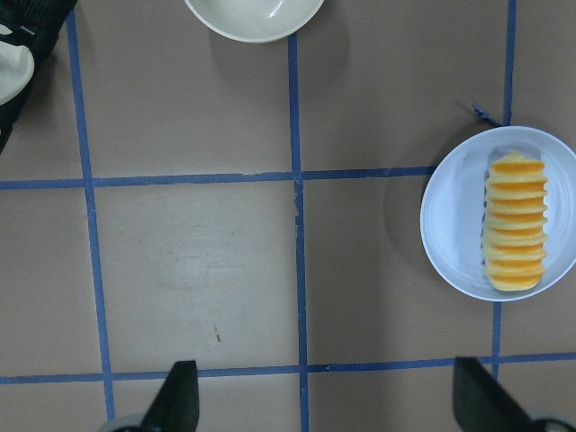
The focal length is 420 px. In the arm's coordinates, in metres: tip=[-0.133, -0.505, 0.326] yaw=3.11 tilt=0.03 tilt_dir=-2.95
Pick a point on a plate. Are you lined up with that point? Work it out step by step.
Plate: at (453, 202)
Spot straight below the gripper: (294, 236)
Gap right in the picture ≈ 0.188 m
Gap up in the picture ≈ 0.038 m
Picture right, in the arm's axes = (cos(yaw), sin(yaw)) = (cos(3.11), sin(3.11)) = (-1.000, 0.032)
Picture up, in the arm's axes = (-sin(yaw), cos(yaw)) = (-0.032, -1.000)
Move = gap right * picture right + gap up * picture up = 0.188 * (-1.000, 0.032) + 0.038 * (-0.032, -1.000) = (-0.189, -0.032) m
Target = tip + move = (-0.133, -0.505) + (-0.189, -0.032) = (-0.322, -0.537) m
Length of the move = sqrt((-0.189)^2 + (-0.032)^2) = 0.192 m
Lined up (within 0.02 m)? 0.192 >= 0.02, so no
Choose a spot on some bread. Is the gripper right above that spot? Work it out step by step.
Bread: at (515, 238)
Spot straight below the gripper: (294, 236)
Gap right in the picture ≈ 0.239 m
Gap up in the picture ≈ 0.001 m
Picture right, in the arm's axes = (cos(yaw), sin(yaw)) = (cos(3.11), sin(3.11)) = (-1.000, 0.032)
Picture up, in the arm's axes = (-sin(yaw), cos(yaw)) = (-0.032, -1.000)
Move = gap right * picture right + gap up * picture up = 0.239 * (-1.000, 0.032) + 0.001 * (-0.032, -1.000) = (-0.239, 0.007) m
Target = tip + move = (-0.133, -0.505) + (-0.239, 0.007) = (-0.372, -0.498) m
Length of the move = sqrt((-0.239)^2 + 0.007^2) = 0.239 m
Lined up (within 0.02 m)? 0.239 >= 0.02, so no
